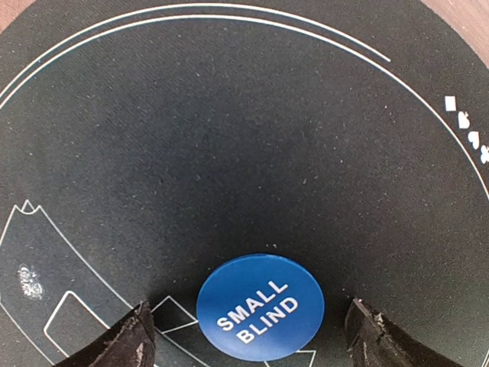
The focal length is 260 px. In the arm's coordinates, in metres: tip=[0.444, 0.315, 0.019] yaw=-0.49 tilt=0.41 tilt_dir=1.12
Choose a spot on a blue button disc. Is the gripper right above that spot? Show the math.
Blue button disc: at (262, 305)
Where the gripper would land: (252, 320)
Error right in the picture ~ 0.003 m
Error up in the picture ~ 0.009 m
Picture right, in the arm's axes = (cos(yaw), sin(yaw)) = (cos(-0.49), sin(-0.49)) = (0.882, -0.471)
Picture up, in the arm's axes = (-sin(yaw), cos(yaw)) = (0.471, 0.882)
Move = error right * picture right + error up * picture up = 0.003 * (0.882, -0.471) + 0.009 * (0.471, 0.882) = (0.007, 0.007) m
New position = tip + move = (0.444, 0.315) + (0.007, 0.007) = (0.451, 0.322) m
Distance to move = sqrt(0.007**2 + 0.007**2) = 0.010 m
Lined up (within 0.02 m)? 0.010 < 0.02, so yes
